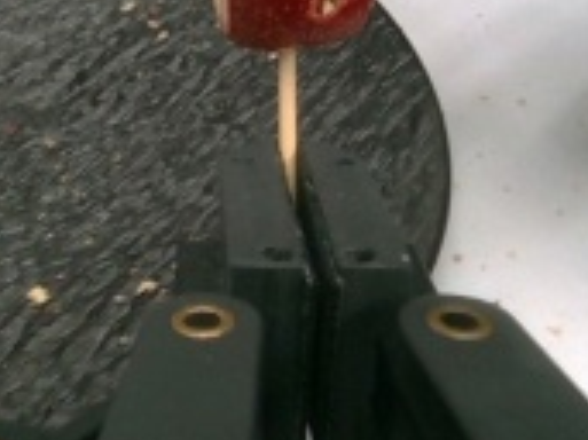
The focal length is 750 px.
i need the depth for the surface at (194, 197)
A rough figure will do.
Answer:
184 millimeters
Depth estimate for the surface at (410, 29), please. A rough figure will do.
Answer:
263 millimeters
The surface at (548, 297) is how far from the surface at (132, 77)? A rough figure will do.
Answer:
126 millimeters
